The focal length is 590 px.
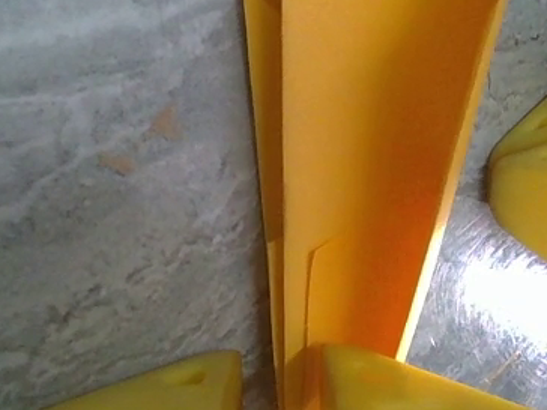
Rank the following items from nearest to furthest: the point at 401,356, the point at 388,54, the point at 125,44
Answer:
1. the point at 125,44
2. the point at 388,54
3. the point at 401,356

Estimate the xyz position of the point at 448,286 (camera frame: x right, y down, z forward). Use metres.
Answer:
(0.039, 0.018, 0.133)

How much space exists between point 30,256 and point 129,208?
13 millimetres

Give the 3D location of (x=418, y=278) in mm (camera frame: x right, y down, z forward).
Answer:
(27, 14, 112)

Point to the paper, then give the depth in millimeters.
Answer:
[380,20], 89 millimeters

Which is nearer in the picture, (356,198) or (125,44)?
(125,44)

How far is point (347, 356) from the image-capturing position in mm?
85

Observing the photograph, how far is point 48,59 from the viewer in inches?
2.45

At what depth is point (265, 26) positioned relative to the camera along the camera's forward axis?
0.077 metres

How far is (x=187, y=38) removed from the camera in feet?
0.237

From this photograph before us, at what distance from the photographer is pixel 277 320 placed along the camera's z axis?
0.096 metres

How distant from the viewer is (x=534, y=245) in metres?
0.123

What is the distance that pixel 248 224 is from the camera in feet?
0.290

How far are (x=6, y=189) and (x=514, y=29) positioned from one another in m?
0.103

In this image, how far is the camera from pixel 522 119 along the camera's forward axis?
13.2 centimetres

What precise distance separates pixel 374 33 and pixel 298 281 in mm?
40

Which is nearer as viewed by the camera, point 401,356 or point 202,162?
point 202,162

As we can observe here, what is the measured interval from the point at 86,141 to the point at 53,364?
0.093 feet
